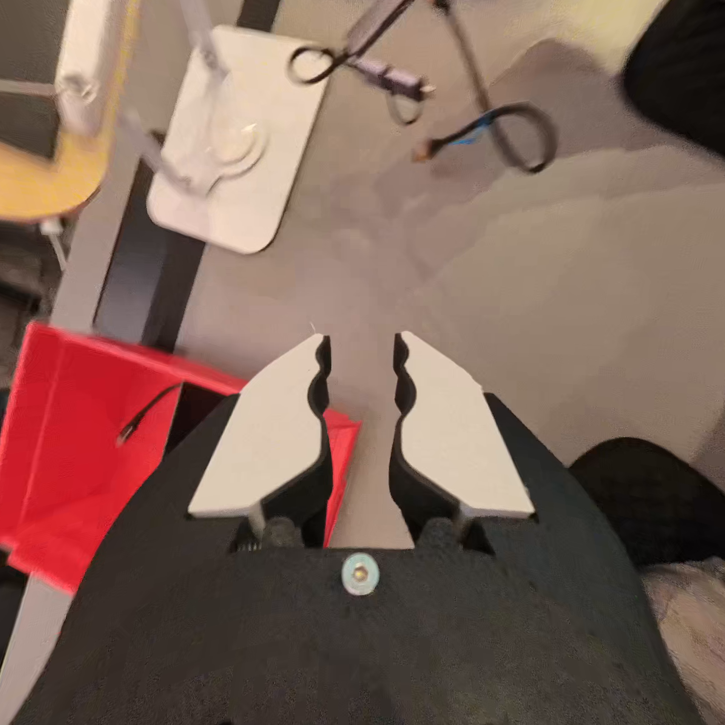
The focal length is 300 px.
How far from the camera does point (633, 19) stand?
0.266 m

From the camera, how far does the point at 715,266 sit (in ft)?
0.837

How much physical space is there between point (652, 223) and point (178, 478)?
0.382m

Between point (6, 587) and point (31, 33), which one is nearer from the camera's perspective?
point (31, 33)

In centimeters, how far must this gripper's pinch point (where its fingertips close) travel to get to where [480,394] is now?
6.5

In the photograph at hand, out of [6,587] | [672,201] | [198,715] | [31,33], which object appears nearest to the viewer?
[198,715]

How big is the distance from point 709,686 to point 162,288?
25.24 inches

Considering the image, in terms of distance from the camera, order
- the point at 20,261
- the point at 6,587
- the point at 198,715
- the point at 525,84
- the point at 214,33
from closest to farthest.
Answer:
the point at 198,715 → the point at 525,84 → the point at 214,33 → the point at 6,587 → the point at 20,261

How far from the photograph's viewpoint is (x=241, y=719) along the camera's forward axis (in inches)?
1.43

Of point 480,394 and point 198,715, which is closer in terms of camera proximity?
point 198,715

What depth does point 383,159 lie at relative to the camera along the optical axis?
0.308 meters

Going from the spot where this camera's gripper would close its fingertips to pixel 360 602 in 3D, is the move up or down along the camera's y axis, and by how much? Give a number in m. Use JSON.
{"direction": "down", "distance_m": 0.047}

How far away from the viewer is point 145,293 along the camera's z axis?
36.2cm

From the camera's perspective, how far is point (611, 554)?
0.180ft

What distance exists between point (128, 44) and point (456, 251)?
0.889 ft

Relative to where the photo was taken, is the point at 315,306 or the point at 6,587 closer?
the point at 315,306

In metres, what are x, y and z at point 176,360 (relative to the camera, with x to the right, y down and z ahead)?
(-0.190, -0.002, 0.310)

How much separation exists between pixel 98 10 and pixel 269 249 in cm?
18.8

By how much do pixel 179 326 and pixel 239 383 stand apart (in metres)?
0.136

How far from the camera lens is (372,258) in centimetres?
31.1

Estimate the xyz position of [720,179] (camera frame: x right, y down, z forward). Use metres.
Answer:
(0.299, -0.153, 0.254)

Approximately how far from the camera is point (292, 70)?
32.1cm

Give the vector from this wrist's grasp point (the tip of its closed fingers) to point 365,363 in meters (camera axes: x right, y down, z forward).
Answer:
(0.003, 0.012, 0.170)

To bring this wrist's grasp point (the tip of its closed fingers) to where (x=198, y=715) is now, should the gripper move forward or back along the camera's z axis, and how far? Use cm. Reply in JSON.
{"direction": "back", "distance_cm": 10.6}

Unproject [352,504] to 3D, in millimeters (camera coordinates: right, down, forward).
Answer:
(-11, 147, 315)

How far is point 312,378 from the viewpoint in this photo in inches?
3.86

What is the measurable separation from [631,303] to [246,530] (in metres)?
0.342
